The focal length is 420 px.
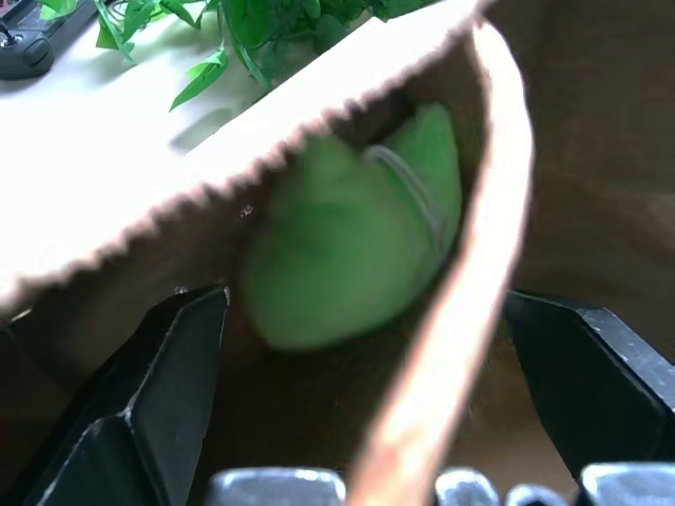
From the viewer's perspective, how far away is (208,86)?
0.922ft

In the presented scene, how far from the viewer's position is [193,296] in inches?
3.32

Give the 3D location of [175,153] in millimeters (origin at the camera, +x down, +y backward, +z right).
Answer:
(-62, -259, -97)

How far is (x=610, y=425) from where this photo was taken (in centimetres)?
6.6

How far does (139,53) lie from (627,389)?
383mm

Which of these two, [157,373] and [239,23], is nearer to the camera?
[157,373]

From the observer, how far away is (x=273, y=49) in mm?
286

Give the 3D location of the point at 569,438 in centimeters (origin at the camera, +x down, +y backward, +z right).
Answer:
(3.4, -7.6, 4.4)

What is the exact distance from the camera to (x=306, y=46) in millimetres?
277

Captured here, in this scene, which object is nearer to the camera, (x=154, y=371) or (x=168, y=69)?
(x=154, y=371)

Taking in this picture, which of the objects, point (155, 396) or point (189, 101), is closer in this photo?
point (155, 396)

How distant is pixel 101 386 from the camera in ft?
0.20

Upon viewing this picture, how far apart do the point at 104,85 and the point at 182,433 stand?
33.6 cm

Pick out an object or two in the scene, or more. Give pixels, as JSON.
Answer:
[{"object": "light-green plush toy", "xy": [348, 231]}]

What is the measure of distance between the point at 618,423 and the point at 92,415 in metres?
0.08

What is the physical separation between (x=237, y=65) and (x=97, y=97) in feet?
0.40

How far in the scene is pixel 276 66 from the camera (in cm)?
27.5

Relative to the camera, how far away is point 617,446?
0.07 meters
